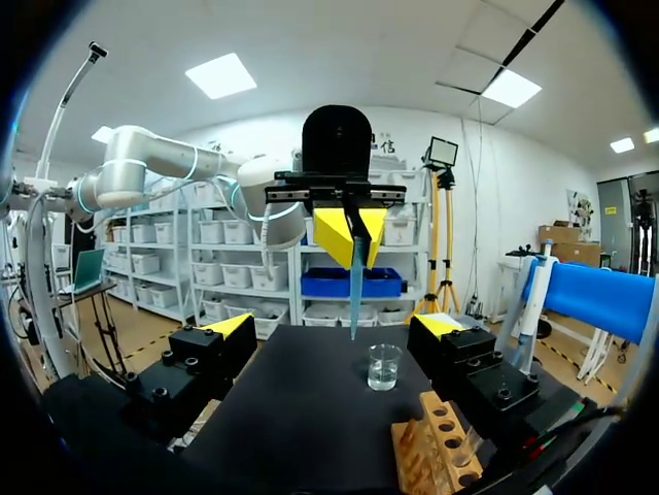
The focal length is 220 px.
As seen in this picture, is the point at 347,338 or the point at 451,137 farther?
the point at 451,137

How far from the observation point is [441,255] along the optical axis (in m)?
2.21

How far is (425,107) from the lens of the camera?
85.50 inches

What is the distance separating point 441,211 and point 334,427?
2376 mm

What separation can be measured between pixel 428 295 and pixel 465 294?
1031mm

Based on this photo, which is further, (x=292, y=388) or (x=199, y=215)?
(x=199, y=215)

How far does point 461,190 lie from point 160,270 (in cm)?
424.2

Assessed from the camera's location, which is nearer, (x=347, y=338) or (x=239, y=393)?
(x=239, y=393)

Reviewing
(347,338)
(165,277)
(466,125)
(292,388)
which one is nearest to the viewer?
(292,388)

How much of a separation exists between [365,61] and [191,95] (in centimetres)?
195.2

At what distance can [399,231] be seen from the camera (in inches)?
67.52

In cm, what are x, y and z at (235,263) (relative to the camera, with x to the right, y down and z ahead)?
(-116.8, 27.0, 238.3)

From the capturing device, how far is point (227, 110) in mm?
2195

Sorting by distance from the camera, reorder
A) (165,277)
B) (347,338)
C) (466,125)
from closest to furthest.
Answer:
(347,338)
(165,277)
(466,125)

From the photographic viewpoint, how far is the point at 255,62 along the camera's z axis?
55.89 inches

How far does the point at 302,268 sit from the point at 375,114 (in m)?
1.97

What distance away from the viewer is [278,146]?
2.38 metres

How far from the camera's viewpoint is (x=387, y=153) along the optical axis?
2290mm

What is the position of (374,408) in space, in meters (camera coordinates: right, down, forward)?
(0.072, 0.301, 0.299)

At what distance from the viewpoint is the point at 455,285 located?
7.384 ft

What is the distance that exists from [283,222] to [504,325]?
1.406 feet

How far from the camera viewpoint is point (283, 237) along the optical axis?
36.2 centimetres

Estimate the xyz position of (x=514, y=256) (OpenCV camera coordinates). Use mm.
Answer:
(1940, 168, 1734)
